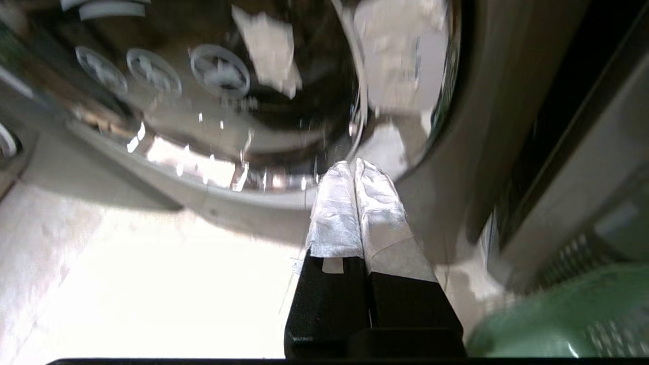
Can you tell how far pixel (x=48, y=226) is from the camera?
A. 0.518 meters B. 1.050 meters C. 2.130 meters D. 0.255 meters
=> B.
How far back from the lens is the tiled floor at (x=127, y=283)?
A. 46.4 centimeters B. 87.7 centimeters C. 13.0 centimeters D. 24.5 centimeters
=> B.
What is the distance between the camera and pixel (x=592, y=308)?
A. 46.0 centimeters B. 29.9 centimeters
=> A.
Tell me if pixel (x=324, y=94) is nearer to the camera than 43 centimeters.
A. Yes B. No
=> A.
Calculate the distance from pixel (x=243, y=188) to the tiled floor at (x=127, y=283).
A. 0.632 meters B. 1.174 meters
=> A.
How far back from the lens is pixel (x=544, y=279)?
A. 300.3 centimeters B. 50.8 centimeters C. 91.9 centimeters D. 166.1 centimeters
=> B.
